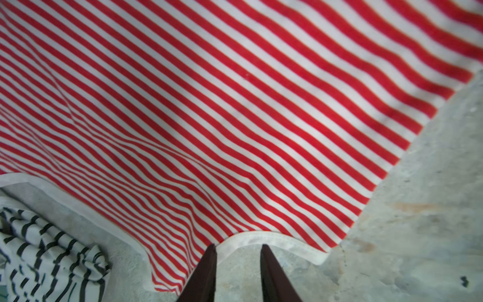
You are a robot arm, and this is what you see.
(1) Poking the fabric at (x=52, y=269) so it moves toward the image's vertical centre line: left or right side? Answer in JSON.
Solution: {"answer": "left"}
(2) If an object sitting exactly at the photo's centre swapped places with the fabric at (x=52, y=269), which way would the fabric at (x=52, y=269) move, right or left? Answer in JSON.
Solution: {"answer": "right"}
